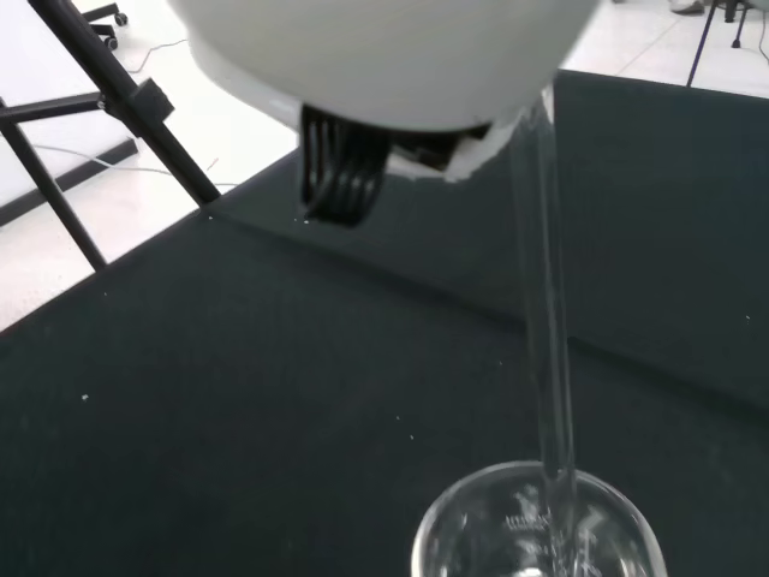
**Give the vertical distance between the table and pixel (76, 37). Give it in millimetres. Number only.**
130

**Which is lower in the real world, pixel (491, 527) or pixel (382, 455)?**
pixel (382, 455)

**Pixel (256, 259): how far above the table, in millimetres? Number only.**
0

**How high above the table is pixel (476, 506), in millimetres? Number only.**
88

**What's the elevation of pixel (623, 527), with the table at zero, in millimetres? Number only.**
92

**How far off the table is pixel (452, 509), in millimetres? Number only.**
93

